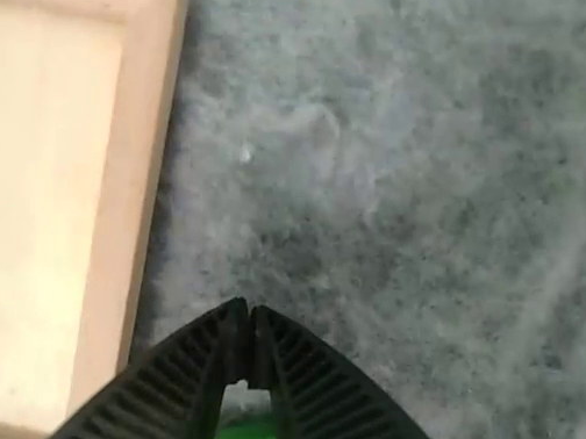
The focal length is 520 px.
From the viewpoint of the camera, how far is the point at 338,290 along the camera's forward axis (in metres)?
0.12

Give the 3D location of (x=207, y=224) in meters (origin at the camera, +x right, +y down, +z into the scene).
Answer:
(-0.020, 0.001, 0.120)

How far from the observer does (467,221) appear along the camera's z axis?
117 millimetres

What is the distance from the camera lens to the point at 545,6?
0.367 ft

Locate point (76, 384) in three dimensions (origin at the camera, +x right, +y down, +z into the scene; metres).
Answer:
(-0.048, 0.036, 0.114)

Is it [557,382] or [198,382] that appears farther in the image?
[557,382]

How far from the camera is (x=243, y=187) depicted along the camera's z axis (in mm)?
118

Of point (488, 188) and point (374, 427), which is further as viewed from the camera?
point (488, 188)

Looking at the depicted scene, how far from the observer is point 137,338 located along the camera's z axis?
0.408 ft

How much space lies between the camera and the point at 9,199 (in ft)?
0.39

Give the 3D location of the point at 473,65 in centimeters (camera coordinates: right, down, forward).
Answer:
(3.8, -3.3, 11.3)

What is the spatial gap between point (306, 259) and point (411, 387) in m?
0.04

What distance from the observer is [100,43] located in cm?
11.5

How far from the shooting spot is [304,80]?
115 mm

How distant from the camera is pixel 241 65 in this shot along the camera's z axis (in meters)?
0.12

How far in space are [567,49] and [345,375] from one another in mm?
82

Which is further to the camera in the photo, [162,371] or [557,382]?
[557,382]

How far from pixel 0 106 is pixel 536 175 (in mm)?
119

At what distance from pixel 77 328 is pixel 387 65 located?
0.09 m

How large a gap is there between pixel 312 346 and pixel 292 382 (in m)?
0.01
